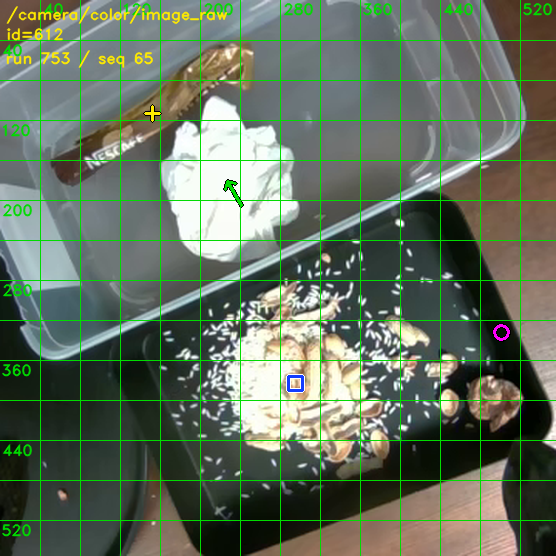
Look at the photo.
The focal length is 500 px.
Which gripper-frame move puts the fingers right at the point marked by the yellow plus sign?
The end effector reaches the point marked by the yellow plus sign with its fingertips after moving 85 mm left, 27 mm up and 321 mm forward.

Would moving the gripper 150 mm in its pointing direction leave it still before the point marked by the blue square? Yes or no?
Yes.

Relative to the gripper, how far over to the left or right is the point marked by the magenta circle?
The left/right gap between the gripper fingers and the point marked by the magenta circle measures 168 mm right.

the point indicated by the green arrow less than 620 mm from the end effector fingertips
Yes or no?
Yes.

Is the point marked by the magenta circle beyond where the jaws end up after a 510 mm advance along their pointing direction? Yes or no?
No.

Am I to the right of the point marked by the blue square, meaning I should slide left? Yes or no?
No.

